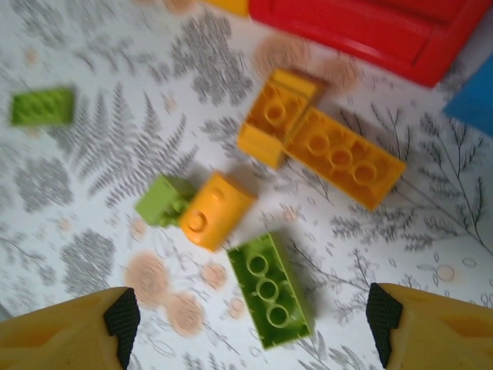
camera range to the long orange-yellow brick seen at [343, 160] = 7 inches.
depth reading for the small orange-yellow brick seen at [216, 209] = 7 inches.
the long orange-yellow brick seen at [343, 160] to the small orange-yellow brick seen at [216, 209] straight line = 3 inches.
